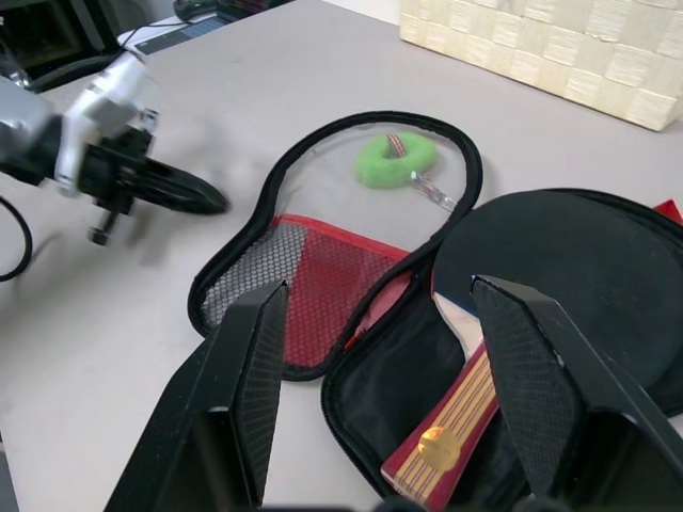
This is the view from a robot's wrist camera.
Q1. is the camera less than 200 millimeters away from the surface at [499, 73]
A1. nope

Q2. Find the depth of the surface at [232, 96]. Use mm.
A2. 508 millimeters

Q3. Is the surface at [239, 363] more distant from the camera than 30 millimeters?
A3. yep

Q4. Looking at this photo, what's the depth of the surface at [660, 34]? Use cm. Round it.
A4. 36 centimeters

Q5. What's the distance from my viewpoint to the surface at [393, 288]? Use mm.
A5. 282 millimeters

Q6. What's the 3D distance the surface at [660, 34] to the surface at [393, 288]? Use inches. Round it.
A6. 13 inches

